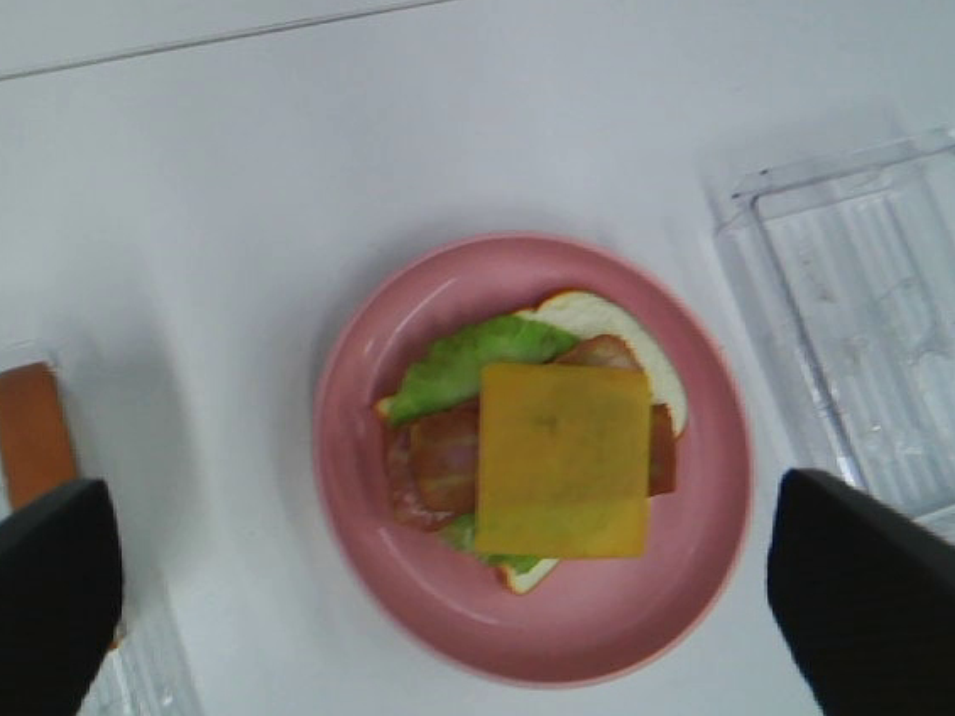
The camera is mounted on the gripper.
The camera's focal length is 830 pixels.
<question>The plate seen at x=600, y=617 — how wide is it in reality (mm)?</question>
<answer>200mm</answer>
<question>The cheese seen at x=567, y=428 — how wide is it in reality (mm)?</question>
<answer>78mm</answer>
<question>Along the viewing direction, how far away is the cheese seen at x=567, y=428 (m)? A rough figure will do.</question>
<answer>0.38m</answer>
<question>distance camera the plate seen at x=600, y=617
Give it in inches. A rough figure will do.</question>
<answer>15in</answer>
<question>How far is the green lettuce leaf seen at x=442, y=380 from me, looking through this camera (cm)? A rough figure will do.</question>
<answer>39cm</answer>
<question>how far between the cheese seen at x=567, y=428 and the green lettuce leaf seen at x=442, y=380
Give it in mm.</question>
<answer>61mm</answer>
